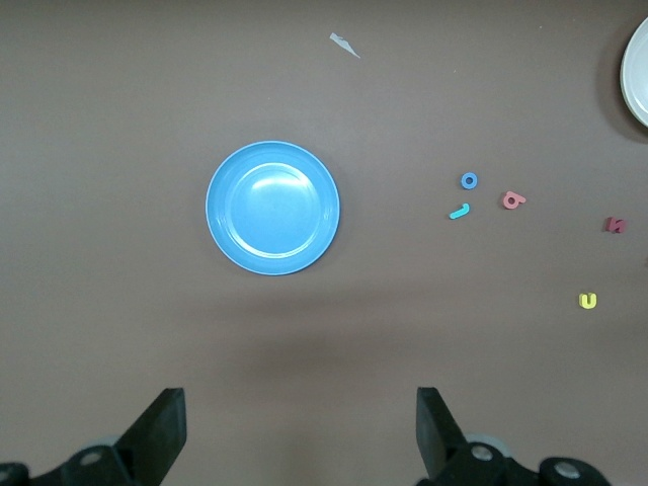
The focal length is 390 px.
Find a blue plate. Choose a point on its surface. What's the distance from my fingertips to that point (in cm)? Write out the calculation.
Where the fingertips would meet: pixel (302, 395), depth ≈ 16.4 cm
Blue plate: pixel (271, 208), depth ≈ 60.0 cm
Forward = object depth - fingertip depth = 60.0 - 16.4 = 43.6 cm
Right of the fingertips ≈ -7.4 cm
Down from the fingertips ≈ -12.2 cm
Total distance = sqrt(forward^2 + right^2 + down^2) = sqrt(43.6^2 + (-7.4)^2 + (-12.2)^2) = 45.9 cm
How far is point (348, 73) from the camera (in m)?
0.584
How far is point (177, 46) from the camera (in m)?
0.575
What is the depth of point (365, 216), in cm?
61.0
